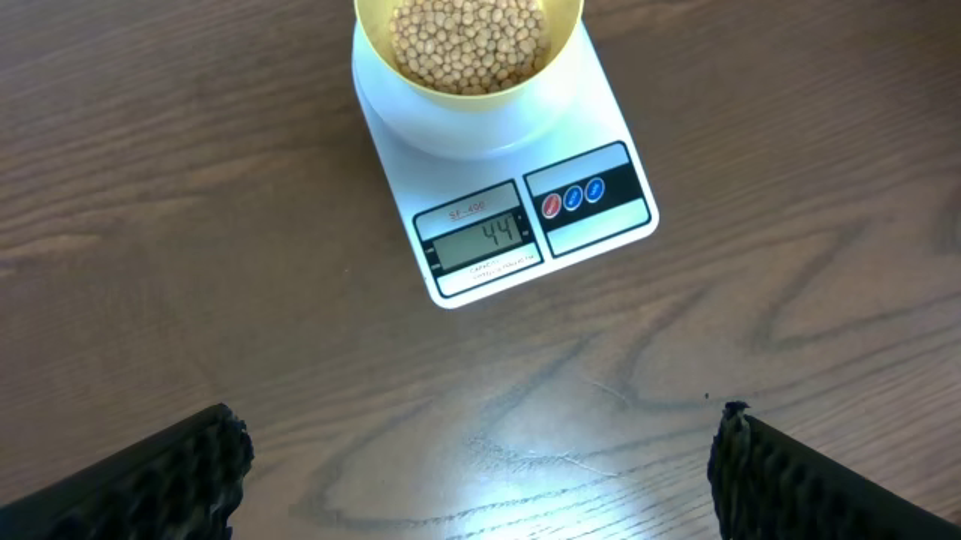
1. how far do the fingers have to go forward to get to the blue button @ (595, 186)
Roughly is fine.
About 0.23 m along the axis.
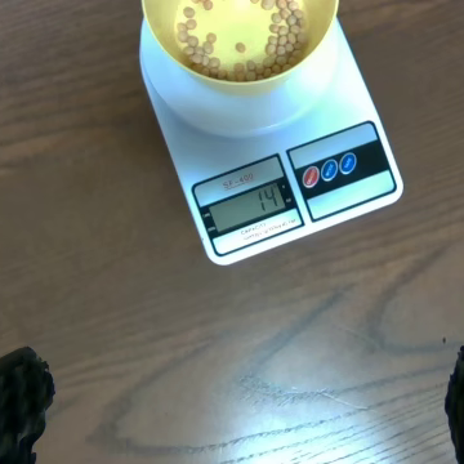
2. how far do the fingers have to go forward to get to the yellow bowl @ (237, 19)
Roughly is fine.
About 0.26 m along the axis.
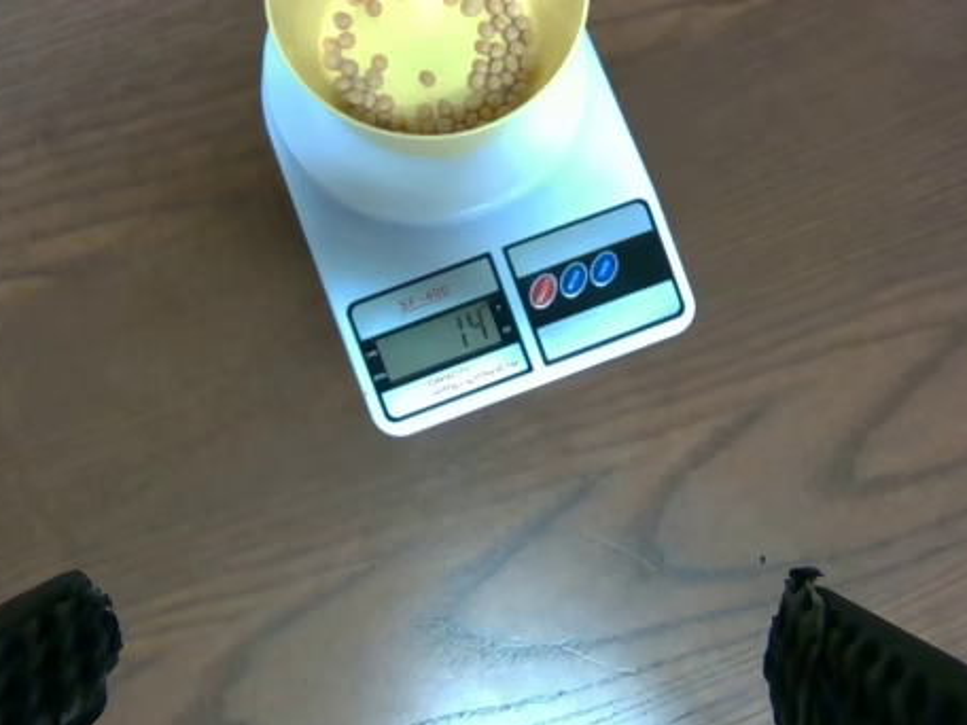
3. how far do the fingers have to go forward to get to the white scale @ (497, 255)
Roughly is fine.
About 0.23 m along the axis.
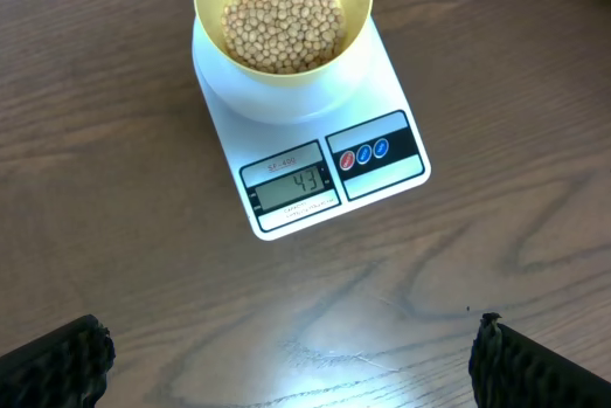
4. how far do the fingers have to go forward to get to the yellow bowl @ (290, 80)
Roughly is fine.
About 0.19 m along the axis.
